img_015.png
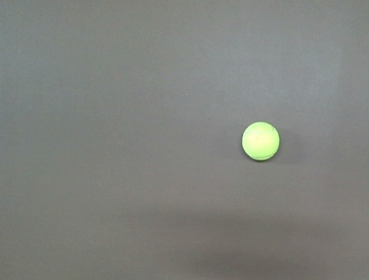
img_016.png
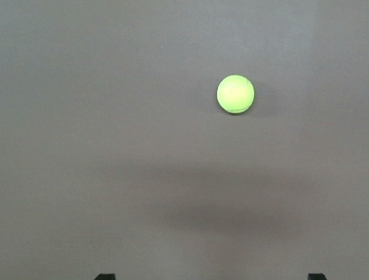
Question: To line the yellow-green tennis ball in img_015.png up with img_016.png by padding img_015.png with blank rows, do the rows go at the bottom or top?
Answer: Bottom.

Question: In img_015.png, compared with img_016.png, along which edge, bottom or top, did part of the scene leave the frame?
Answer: Bottom.

